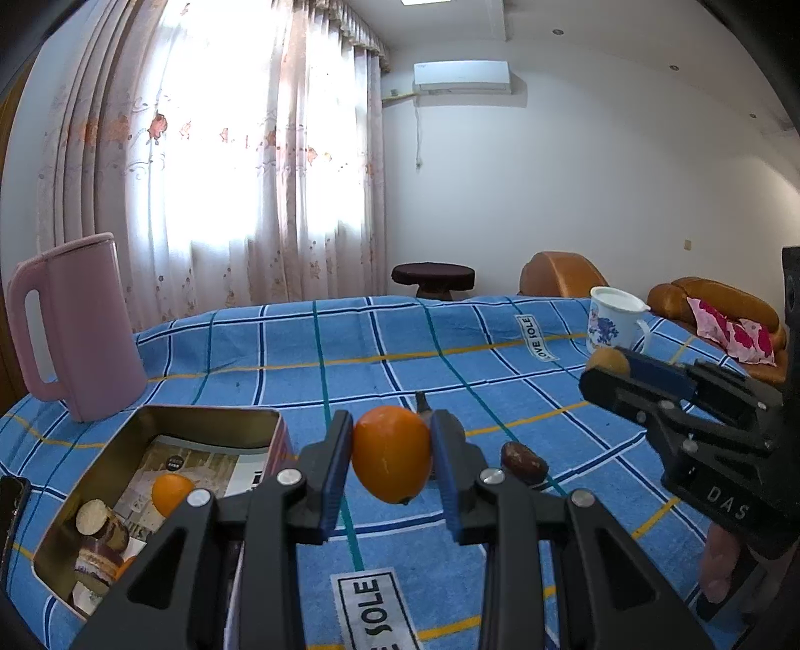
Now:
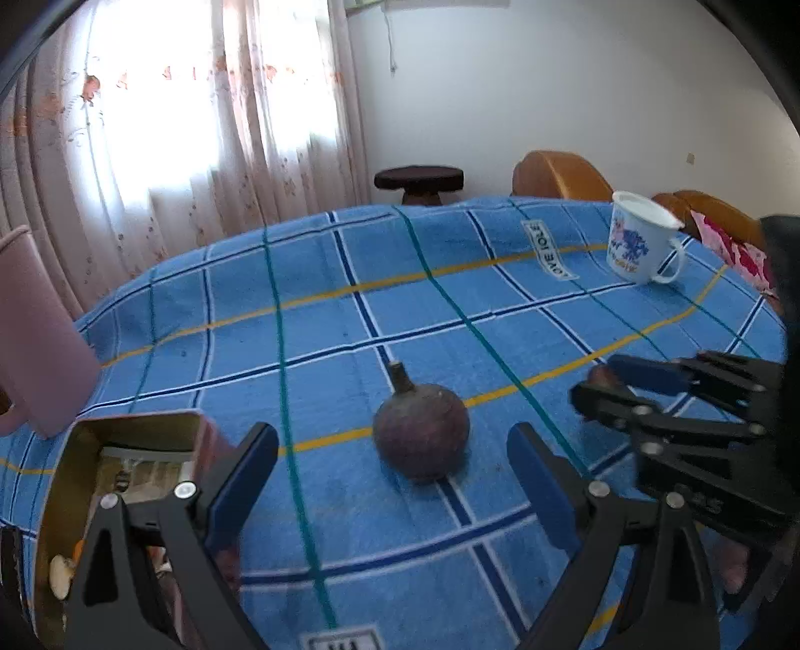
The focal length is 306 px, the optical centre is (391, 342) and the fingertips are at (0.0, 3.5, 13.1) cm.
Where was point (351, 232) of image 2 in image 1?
[383, 314]
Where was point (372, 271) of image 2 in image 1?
[397, 346]
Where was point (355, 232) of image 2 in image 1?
[386, 315]
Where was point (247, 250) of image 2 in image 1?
[298, 315]
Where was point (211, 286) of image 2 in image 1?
[266, 338]
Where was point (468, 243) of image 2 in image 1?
[472, 331]
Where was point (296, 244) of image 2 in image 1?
[338, 317]
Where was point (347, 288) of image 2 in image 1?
[377, 357]
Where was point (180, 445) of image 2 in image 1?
[239, 443]
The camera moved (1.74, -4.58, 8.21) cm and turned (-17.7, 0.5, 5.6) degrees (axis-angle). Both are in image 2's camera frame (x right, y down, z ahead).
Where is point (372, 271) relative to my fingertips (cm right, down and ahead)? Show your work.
In image 1: (397, 346)
Lens distortion: too large to triangulate
Depth ≈ 30.2 cm
Right of the camera = (x − centre x) × depth ÷ focal length = (372 − 391) × 30.2 ÷ 306 = -1.9 cm
Down from the camera = (y − centre y) × depth ÷ focal length = (271 − 342) × 30.2 ÷ 306 = -7.0 cm
Offset = (right, down, depth) − fingertips = (-1.9, -7.0, 30.2) − (0.0, 3.5, 13.1) = (-1.9, -10.5, 17.1) cm
Between the fingers? no
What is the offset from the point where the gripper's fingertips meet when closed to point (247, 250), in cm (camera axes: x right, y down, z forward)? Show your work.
In image 1: (298, 315)
Lens distortion: too large to triangulate
Depth ≈ 29.7 cm
Right of the camera ≈ -15.7 cm
Down from the camera ≈ -10.0 cm
Offset = (right, down, depth) − fingertips = (-15.7, -10.0, 29.7) − (0.0, 3.5, 13.1) = (-15.7, -13.5, 16.6) cm
Between the fingers? no
